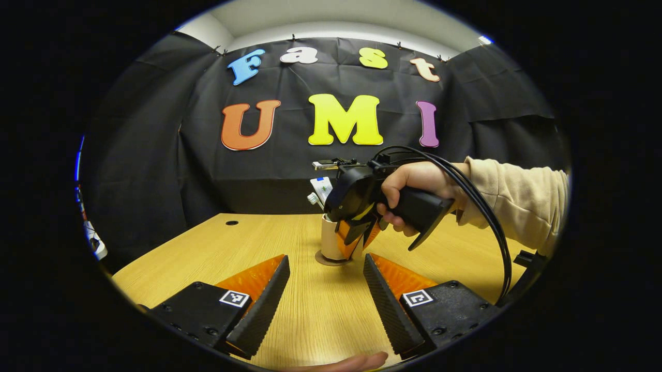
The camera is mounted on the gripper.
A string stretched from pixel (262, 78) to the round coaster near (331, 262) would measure 0.957 metres.
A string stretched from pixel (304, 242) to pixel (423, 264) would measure 0.309 metres.
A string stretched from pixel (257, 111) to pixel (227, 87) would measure 0.291 metres.
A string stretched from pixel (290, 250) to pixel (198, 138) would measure 0.691 metres.
